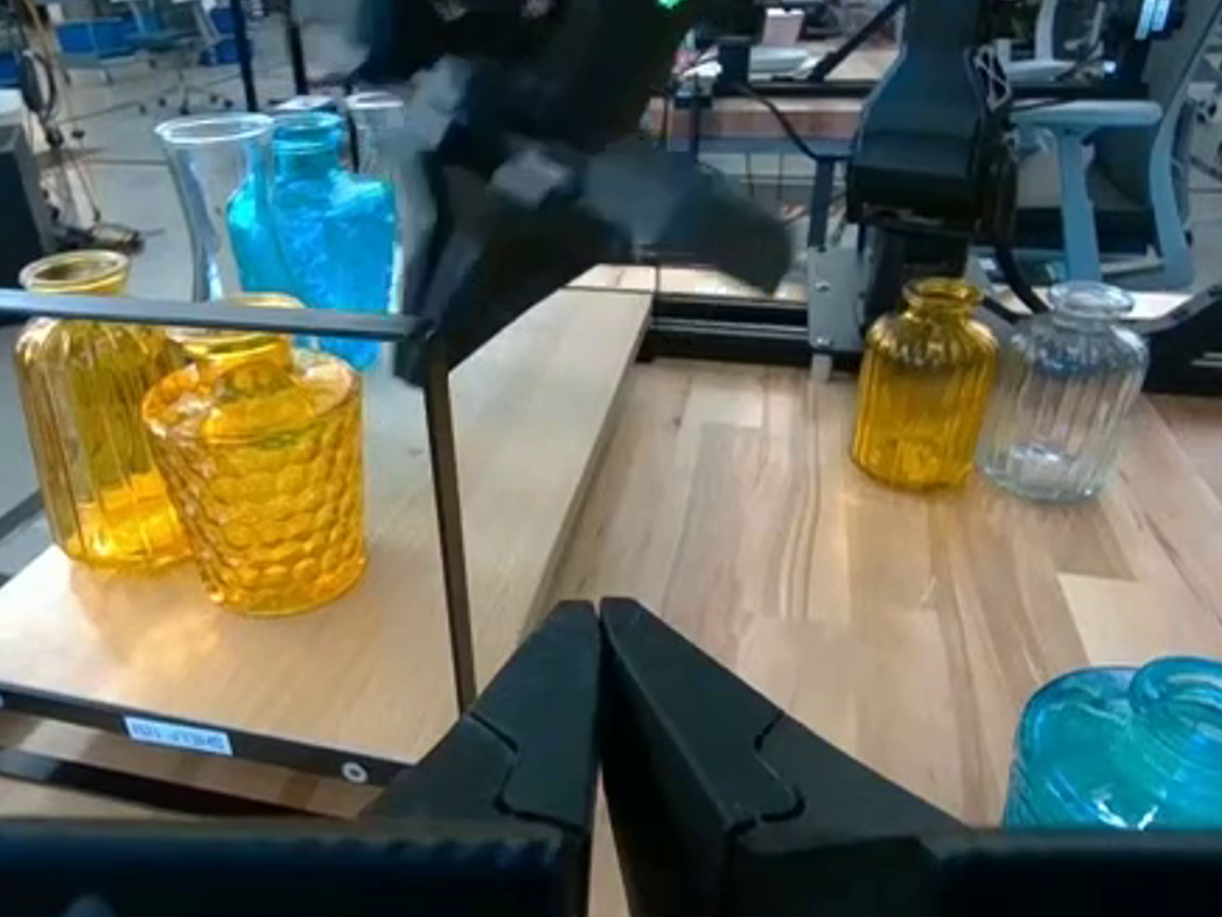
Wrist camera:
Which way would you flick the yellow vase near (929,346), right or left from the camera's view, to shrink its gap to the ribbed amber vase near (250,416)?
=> left
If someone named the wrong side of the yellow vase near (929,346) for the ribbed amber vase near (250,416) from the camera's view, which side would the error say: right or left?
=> right
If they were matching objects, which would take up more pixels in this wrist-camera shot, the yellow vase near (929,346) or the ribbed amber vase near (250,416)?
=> the ribbed amber vase
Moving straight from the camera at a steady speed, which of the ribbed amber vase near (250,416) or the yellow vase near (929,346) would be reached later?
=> the yellow vase
